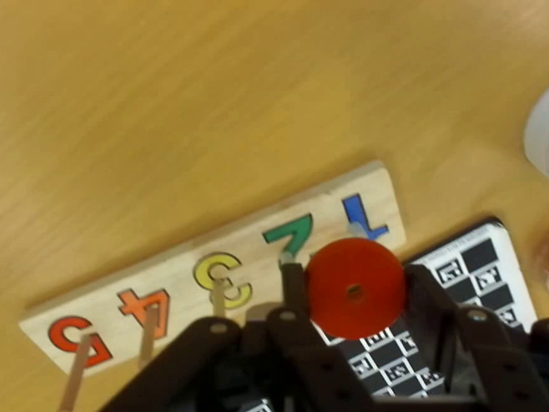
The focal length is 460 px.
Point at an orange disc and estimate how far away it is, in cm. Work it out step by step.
Pixel: (354, 270)
Endpoints: (354, 238), (358, 338)
Size in pixels = sqrt((358 - 354)^2 + (338 - 238)^2) = 100 px
True size: about 3.6 cm
Depth = focal length * true size / size in pixels = 460 * 3.6 / 100 = 16.6 cm
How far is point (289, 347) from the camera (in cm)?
10.8
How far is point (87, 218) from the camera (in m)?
0.239
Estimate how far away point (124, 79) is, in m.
0.207
